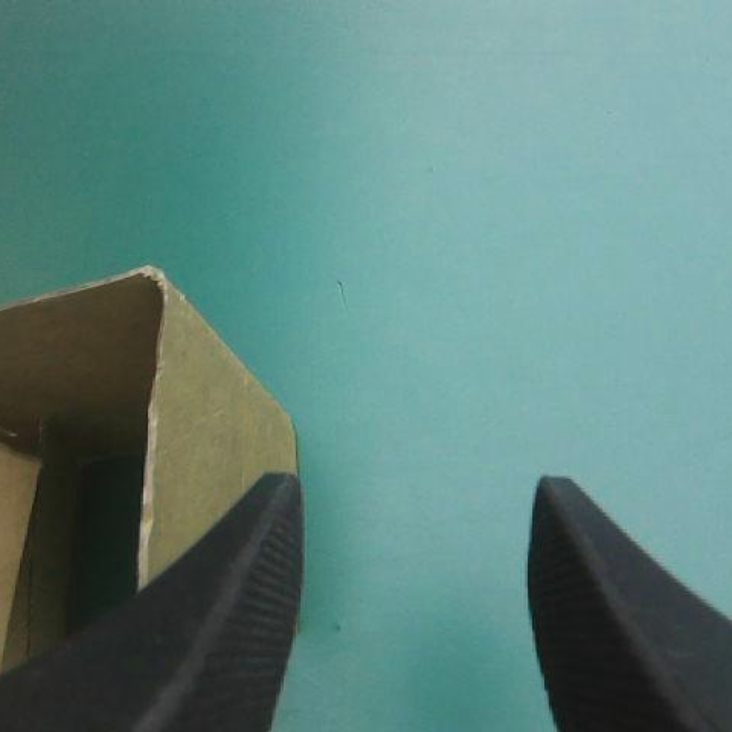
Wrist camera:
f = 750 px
Prompt: What left-right shift would put the TCP in line with the box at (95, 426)? (in centimeters) Answer in a sentence.
Response: The side offset from the fingertips to the box works out to 14.3 cm left.

Prompt: Determine if the end effector, advanced 8.8 cm along its pointing direction, would still be short of the box. Yes or no?
Response: yes

